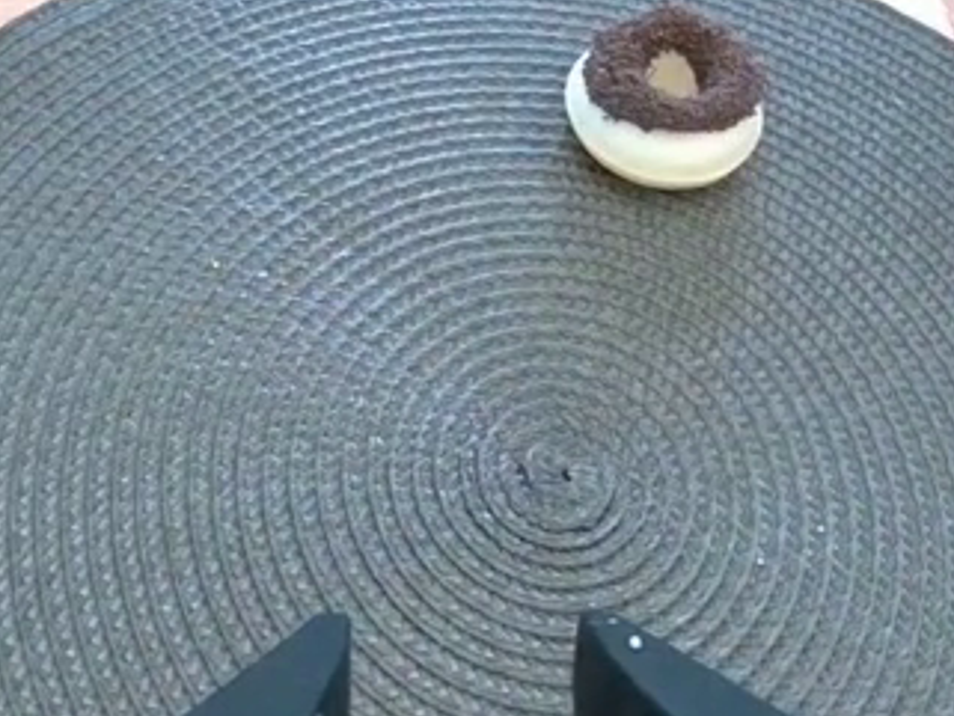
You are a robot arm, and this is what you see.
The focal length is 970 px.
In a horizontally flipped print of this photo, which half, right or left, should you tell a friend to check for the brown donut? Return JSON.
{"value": "left"}
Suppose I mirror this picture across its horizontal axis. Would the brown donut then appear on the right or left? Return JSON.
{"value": "right"}
